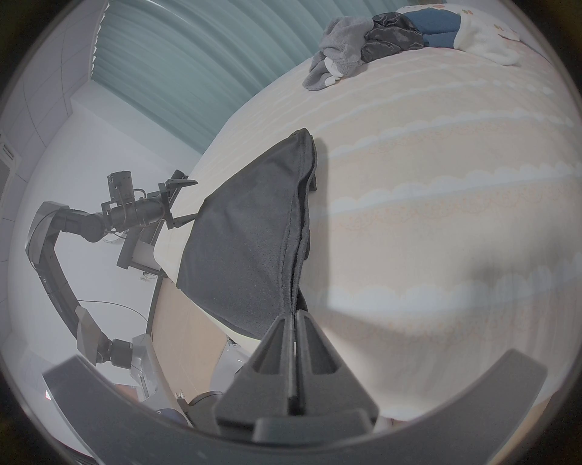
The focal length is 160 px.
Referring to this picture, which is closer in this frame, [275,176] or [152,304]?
[275,176]

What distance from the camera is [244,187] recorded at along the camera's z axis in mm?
220

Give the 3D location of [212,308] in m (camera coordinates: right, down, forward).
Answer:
(-0.094, 0.090, 0.165)

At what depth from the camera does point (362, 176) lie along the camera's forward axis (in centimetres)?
13.1

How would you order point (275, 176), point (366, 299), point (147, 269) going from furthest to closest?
point (147, 269)
point (275, 176)
point (366, 299)

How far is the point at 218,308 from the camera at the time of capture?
157 millimetres

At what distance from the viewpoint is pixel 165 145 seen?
5.827 ft

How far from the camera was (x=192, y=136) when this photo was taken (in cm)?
188.8

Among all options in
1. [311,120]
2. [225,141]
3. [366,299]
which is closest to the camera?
[366,299]

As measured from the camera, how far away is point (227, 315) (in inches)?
5.70

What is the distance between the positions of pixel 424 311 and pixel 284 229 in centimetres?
12.1

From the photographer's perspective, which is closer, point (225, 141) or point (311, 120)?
point (311, 120)

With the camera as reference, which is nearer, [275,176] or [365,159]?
[365,159]

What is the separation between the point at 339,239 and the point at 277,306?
72mm

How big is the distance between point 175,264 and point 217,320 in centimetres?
29.9

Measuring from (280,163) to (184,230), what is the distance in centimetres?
41.4

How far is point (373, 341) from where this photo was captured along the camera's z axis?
0.077 m

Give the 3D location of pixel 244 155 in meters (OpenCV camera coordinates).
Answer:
(-0.116, -0.196, 0.363)

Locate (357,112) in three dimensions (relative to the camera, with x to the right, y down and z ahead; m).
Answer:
(0.091, -0.163, 0.171)

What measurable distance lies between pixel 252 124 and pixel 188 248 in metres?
0.462

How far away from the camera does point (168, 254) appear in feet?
1.588

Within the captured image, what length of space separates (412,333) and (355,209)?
0.097 metres

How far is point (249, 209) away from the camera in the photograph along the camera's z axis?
18.9 cm
